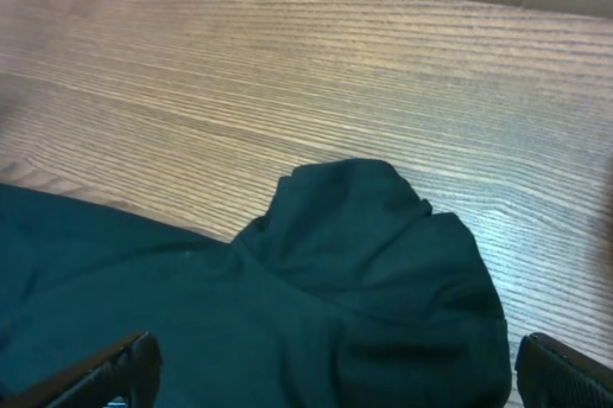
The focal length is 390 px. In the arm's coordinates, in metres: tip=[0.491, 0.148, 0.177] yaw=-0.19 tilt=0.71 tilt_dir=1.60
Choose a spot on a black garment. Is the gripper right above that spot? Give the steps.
Black garment: pixel (326, 320)
Spot straight below the gripper: (386, 329)
Gap right in the picture: about -0.044 m
Gap up in the picture: about 0.006 m
Picture right, in the arm's axes = (cos(yaw), sin(yaw)) = (cos(-0.19), sin(-0.19)) = (0.982, -0.189)
Picture up, in the arm's axes = (-sin(yaw), cos(yaw)) = (0.189, 0.982)
Move = gap right * picture right + gap up * picture up = -0.044 * (0.982, -0.189) + 0.006 * (0.189, 0.982) = (-0.042, 0.014) m
New position = tip + move = (0.491, 0.148) + (-0.042, 0.014) = (0.449, 0.162) m
Length of the move = sqrt((-0.042)^2 + 0.014^2) = 0.044 m
Lined up (within 0.02 m)? 0.044 >= 0.02, so no
